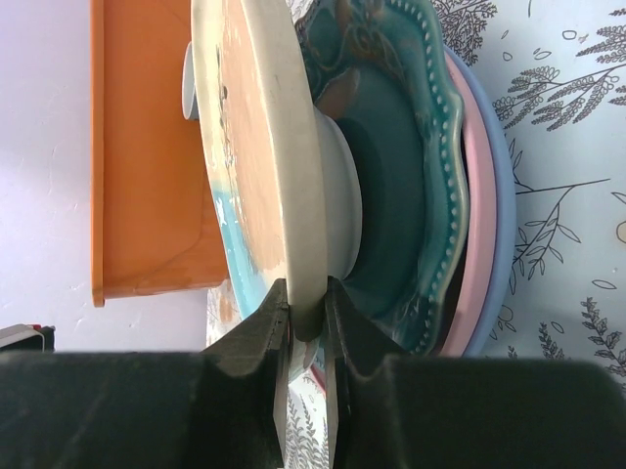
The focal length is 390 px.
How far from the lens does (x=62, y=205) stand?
0.612 metres

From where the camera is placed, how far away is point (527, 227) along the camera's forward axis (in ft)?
0.491

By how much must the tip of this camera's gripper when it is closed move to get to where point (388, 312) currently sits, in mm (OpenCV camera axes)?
(36, 14, 25)

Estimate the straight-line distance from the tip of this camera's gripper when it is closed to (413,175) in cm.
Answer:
6.2

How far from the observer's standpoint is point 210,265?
45.1 cm

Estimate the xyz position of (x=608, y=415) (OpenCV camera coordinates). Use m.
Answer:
(0.024, 0.014, 0.031)

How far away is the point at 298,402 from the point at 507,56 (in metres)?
0.301

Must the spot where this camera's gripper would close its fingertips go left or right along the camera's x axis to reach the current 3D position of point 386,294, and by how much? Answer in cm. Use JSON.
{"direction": "right", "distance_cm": 3.5}

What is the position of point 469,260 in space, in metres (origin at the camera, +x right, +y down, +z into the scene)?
(0.049, 0.007, 0.119)

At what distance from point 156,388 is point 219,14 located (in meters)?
0.225

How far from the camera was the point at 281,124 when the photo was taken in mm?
105

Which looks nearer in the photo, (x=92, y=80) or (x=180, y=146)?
(x=92, y=80)

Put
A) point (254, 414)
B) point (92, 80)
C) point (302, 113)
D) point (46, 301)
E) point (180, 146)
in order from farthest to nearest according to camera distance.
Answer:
point (46, 301) → point (180, 146) → point (92, 80) → point (302, 113) → point (254, 414)

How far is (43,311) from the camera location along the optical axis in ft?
2.037

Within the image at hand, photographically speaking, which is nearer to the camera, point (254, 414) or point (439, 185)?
point (254, 414)

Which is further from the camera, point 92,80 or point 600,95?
point 92,80

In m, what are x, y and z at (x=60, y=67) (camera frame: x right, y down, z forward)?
(-0.390, -0.263, 0.585)

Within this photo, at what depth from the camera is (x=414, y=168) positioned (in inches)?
6.11

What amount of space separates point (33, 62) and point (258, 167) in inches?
23.32

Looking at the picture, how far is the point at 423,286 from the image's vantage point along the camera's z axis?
0.451 feet

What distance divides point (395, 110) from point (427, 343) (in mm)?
96

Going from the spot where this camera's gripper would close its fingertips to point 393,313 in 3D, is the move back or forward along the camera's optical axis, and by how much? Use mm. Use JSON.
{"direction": "forward", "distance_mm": 19}

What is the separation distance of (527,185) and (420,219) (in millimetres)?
43

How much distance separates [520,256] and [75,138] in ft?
2.196

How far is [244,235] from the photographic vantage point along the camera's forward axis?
0.259 meters

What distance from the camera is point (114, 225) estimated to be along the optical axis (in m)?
0.381

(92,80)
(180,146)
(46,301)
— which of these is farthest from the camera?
(46,301)
